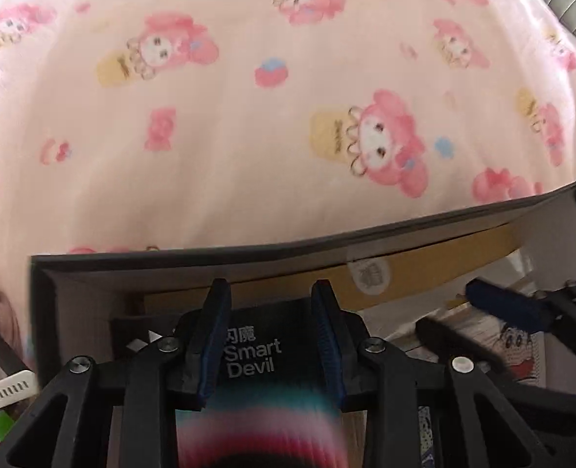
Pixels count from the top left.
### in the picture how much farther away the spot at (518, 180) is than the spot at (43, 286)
around 14.4 cm

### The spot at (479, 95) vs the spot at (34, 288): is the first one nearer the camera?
no

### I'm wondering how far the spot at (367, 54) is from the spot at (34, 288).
around 26.9 cm

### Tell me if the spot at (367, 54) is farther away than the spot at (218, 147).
yes

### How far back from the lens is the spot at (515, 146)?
around 22.6 cm

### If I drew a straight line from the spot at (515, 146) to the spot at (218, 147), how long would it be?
around 27.6 cm

